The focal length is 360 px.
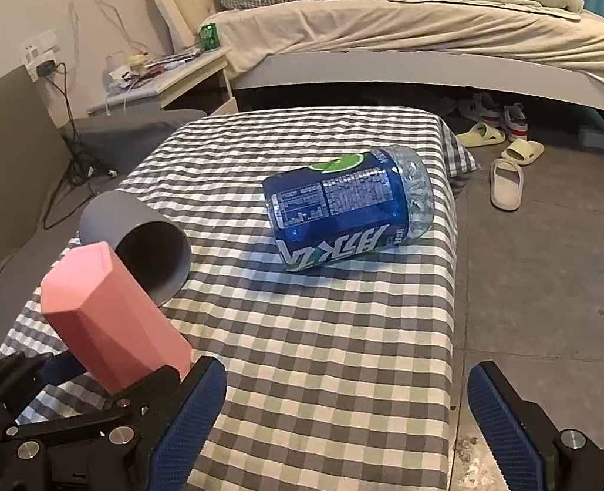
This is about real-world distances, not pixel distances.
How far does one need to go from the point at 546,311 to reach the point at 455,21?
1.047 metres

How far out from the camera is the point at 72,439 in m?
0.122

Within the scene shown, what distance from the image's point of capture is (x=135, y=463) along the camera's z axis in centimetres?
6.4

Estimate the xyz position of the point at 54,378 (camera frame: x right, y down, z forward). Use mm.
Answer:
(-162, 80, 181)

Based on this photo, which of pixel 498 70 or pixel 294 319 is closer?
pixel 294 319

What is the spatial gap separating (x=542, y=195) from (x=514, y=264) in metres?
0.388

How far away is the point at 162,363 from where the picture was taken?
7.15 inches

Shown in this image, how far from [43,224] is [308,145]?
2.868 ft

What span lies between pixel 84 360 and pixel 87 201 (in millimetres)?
890

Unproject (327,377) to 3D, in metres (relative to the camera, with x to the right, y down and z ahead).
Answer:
(0.014, 0.076, 0.200)

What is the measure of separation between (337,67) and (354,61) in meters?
0.076

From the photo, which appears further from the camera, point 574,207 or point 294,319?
point 574,207

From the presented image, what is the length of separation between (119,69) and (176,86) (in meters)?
0.268

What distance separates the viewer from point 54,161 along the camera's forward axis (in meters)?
0.906

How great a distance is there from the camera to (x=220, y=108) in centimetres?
140.6

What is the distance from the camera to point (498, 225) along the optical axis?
0.982 m

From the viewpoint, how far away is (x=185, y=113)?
2.749ft

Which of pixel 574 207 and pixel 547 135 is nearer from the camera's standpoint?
pixel 574 207

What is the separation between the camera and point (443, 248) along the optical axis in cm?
25.9

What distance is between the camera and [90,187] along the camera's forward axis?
0.938m

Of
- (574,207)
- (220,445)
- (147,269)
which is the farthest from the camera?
(574,207)

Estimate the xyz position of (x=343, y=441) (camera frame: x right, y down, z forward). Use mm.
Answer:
(19, 102, 169)

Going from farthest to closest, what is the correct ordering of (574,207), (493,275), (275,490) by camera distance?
(574,207)
(493,275)
(275,490)
